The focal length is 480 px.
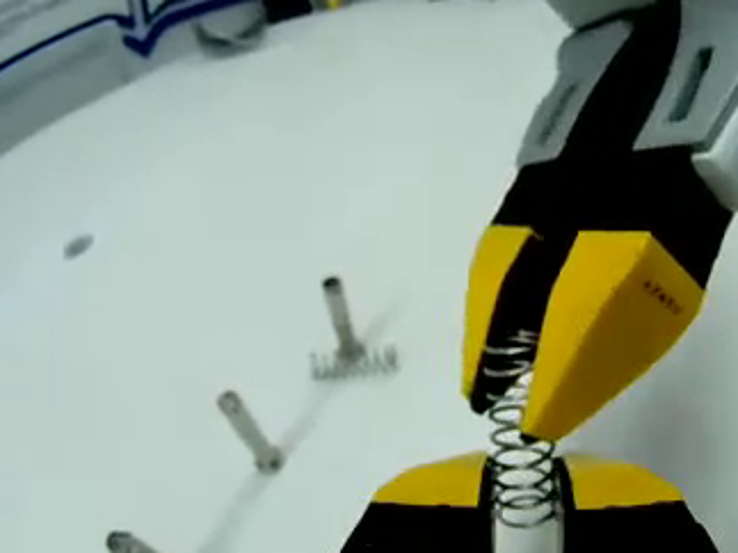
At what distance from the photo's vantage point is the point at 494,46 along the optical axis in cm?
80.3

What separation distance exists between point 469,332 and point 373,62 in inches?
29.85

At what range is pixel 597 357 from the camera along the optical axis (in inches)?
3.43

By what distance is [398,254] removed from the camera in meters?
0.369

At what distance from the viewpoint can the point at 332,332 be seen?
1.042 feet

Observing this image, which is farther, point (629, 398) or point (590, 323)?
point (629, 398)

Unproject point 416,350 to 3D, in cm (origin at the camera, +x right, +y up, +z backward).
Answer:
(2.8, -4.5, -29.5)

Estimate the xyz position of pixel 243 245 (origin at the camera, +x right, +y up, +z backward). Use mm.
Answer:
(-108, 24, -405)

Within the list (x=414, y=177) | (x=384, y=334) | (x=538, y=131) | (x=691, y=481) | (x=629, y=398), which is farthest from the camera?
(x=414, y=177)

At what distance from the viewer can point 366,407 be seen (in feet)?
0.883

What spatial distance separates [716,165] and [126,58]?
1167 mm

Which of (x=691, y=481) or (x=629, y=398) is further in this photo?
(x=629, y=398)

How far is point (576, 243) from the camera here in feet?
0.313

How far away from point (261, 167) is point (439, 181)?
19.8cm

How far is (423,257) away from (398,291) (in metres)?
0.040

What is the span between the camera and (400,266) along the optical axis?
0.358 metres

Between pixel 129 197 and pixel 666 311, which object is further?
pixel 129 197

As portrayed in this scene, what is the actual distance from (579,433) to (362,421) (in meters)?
0.117

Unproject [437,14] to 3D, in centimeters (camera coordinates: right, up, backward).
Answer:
(14.0, 64.7, -107.7)

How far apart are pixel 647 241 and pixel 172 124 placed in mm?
720

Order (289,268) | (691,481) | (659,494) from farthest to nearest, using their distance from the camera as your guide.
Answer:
(289,268) > (691,481) > (659,494)

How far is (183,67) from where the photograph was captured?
3.146ft

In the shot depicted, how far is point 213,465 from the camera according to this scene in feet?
0.829
